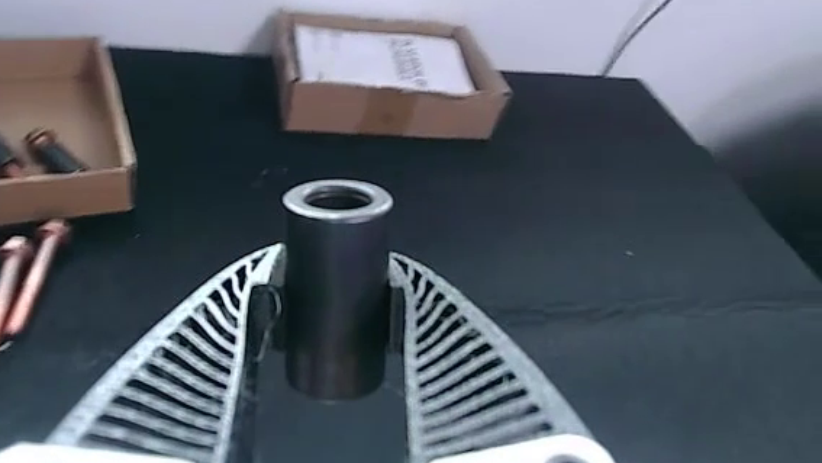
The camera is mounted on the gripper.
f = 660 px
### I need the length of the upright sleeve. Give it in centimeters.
about 4.3 cm

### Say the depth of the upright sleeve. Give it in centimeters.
about 12.2 cm

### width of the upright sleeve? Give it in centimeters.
about 2.0 cm

